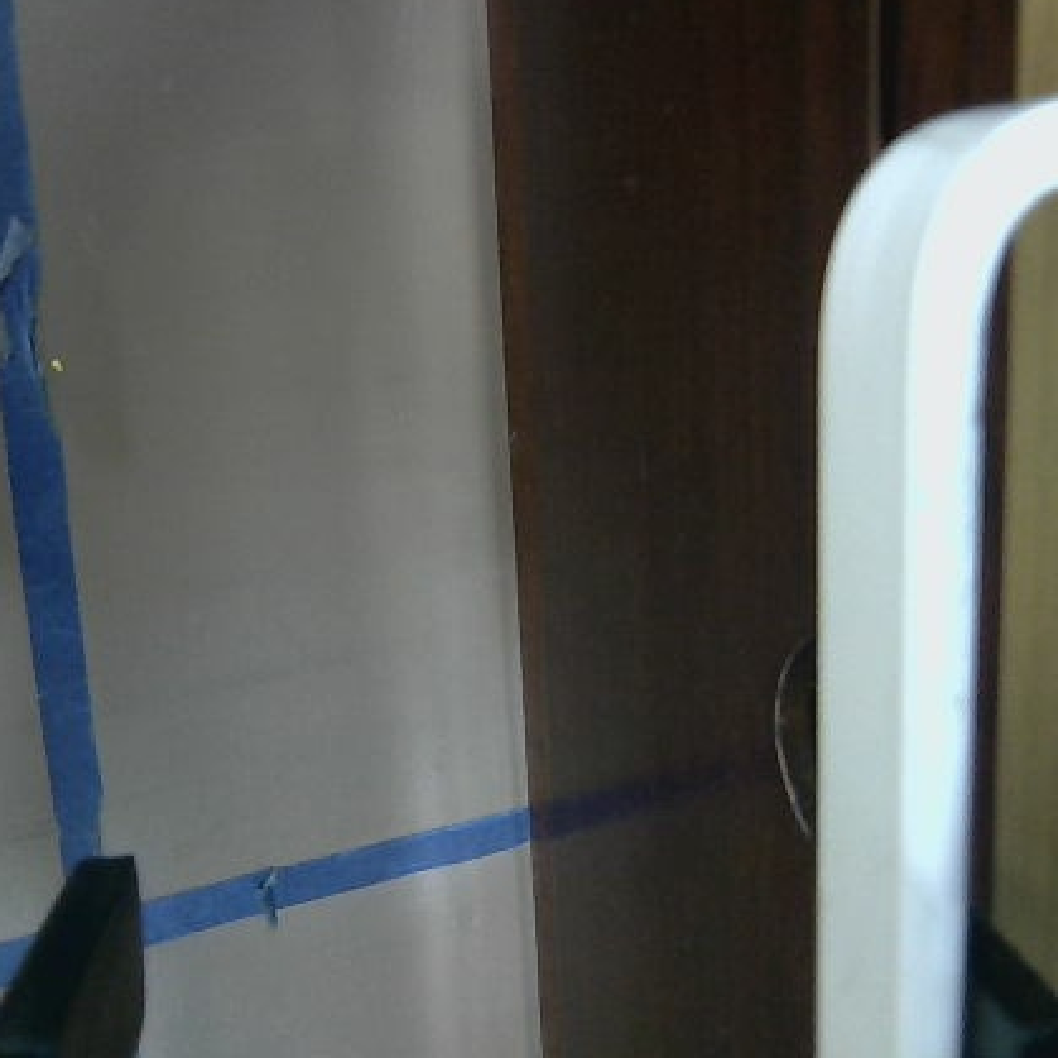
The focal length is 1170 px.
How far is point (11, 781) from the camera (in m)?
0.24
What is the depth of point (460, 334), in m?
0.26
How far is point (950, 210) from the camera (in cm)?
11.1
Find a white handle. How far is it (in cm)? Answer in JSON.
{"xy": [927, 223], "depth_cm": 11.3}
